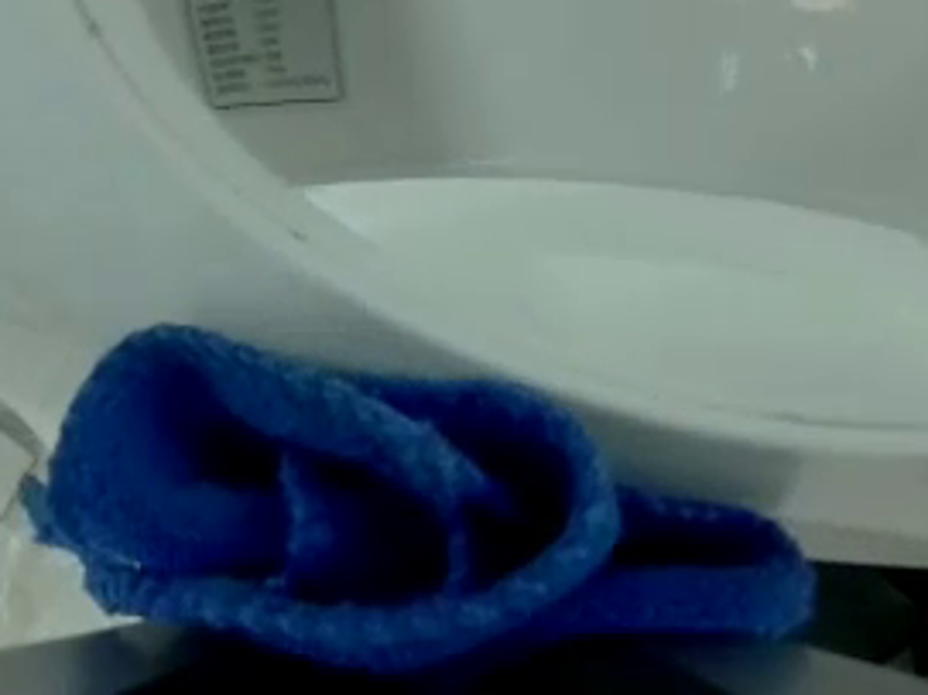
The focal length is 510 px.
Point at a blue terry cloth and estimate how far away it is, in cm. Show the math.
Position in the image: (364, 522)
Endpoints: (398, 670), (449, 380)
Span in pixels = sqrt((449 - 398)^2 + (670 - 380)^2) = 294 px
Physical span ≈ 5.3 cm
Depth = focal length * physical span / span in pixels = 510 * 5.3 / 294 = 9.2 cm
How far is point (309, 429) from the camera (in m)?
0.093
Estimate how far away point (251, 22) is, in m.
0.127
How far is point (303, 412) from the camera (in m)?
0.093
